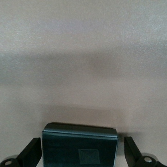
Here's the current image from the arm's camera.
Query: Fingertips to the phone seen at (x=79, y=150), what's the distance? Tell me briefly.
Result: I estimate 3.2 cm.
